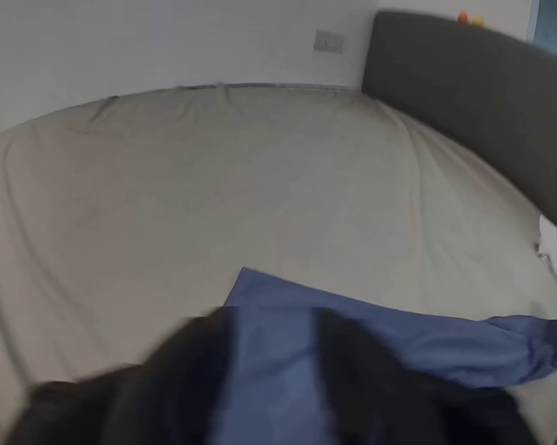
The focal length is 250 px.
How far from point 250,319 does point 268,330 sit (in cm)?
2.4

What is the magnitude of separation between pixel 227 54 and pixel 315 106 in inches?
18.77

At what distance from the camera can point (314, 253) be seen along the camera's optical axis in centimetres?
36.2

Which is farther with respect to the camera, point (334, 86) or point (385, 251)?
point (334, 86)

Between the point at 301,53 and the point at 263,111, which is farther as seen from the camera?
the point at 301,53

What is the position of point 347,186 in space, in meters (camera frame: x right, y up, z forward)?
(0.142, 0.073, 0.496)

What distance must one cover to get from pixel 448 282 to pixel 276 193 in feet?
1.122

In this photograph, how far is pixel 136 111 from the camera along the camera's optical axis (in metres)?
0.728

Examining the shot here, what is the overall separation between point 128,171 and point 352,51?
1255mm

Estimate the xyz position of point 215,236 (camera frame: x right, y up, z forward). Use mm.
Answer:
(-96, -22, 369)

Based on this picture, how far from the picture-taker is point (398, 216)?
0.440 meters

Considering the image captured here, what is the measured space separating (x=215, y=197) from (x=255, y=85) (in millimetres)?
877

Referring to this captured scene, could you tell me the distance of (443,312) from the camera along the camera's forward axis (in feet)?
0.966

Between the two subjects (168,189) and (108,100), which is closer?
(168,189)

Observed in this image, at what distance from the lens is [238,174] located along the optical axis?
1.620 feet

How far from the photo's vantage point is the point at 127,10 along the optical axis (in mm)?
610

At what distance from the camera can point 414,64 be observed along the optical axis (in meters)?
0.838

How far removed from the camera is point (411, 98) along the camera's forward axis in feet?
3.031

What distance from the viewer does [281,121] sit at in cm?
72.4

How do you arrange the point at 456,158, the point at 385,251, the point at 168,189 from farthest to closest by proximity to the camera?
the point at 456,158 → the point at 168,189 → the point at 385,251

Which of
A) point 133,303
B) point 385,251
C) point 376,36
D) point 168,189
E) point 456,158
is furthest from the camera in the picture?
point 376,36

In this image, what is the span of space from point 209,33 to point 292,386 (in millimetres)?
1183

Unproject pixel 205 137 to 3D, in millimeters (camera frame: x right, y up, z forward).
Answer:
(-191, 220, 602)
